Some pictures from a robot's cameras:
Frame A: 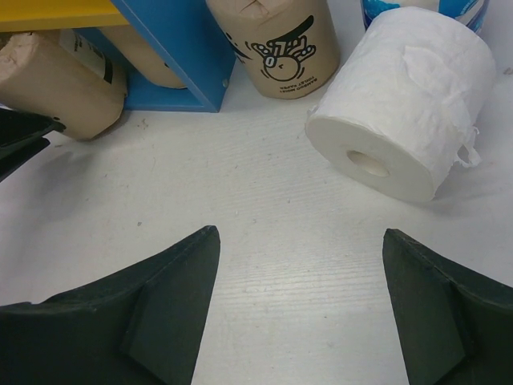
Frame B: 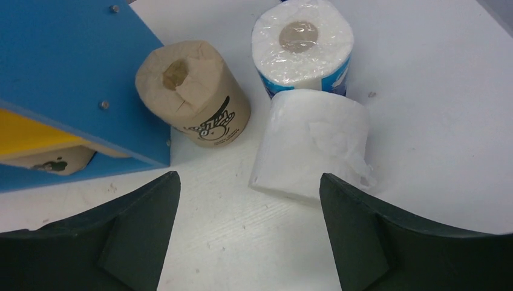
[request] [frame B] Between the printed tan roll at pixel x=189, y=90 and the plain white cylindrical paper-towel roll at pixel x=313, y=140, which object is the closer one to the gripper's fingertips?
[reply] plain white cylindrical paper-towel roll
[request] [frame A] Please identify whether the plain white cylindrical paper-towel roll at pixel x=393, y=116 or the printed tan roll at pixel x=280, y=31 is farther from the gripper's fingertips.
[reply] printed tan roll
